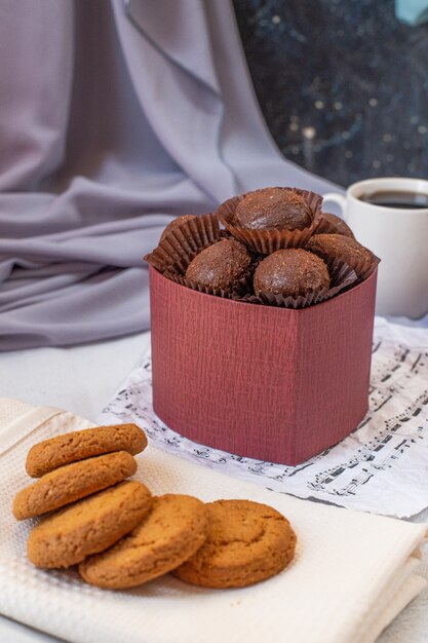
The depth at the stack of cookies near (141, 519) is 64 cm.
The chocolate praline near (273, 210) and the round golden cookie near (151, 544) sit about 21 cm from each other.
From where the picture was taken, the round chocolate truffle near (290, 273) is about 73 cm away.
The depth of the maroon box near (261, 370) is 74 cm.
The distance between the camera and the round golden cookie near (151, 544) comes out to 62 cm.
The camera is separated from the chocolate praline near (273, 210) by 75 cm.
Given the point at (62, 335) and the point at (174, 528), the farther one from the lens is the point at (62, 335).
